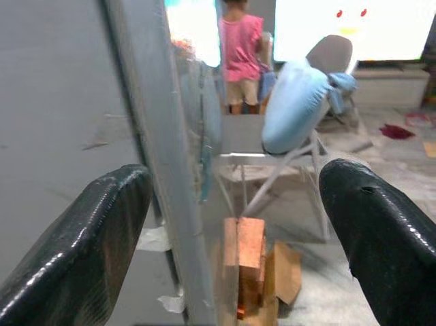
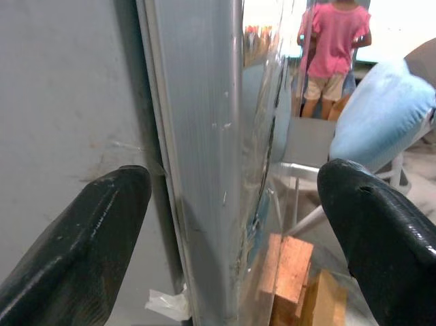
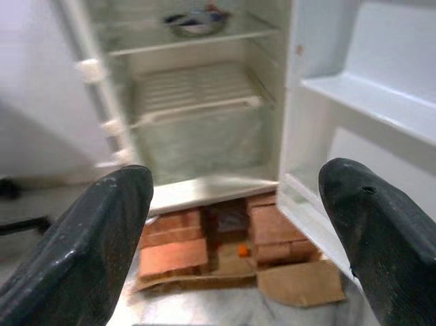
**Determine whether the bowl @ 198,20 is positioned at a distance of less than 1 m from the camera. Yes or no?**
Yes

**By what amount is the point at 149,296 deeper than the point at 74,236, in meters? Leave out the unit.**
0.759

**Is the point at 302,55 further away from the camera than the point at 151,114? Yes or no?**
No

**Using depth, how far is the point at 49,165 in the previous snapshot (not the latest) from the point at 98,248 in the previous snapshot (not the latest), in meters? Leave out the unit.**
0.094

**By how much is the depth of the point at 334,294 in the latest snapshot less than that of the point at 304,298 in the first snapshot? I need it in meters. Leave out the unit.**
0.140

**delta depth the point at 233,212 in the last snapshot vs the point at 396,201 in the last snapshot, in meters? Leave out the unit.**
0.953

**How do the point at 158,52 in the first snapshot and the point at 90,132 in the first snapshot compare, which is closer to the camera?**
point at 158,52 in the first snapshot

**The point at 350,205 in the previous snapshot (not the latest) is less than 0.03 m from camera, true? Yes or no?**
No

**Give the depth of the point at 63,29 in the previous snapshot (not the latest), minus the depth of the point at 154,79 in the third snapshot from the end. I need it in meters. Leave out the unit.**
-0.104

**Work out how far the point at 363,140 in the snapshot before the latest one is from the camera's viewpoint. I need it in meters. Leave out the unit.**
0.702

